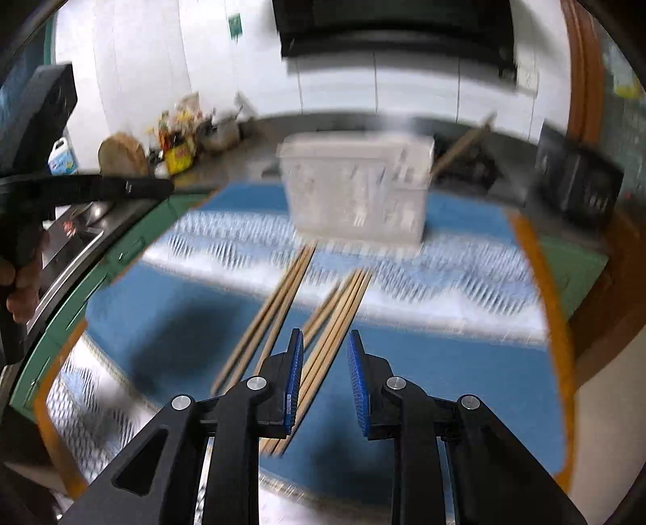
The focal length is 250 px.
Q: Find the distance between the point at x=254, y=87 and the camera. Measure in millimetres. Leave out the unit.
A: 881
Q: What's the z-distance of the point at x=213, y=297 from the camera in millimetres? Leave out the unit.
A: 310
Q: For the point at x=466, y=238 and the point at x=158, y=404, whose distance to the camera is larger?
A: point at x=466, y=238
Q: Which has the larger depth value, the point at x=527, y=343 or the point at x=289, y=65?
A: point at x=289, y=65
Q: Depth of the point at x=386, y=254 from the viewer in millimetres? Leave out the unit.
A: 333
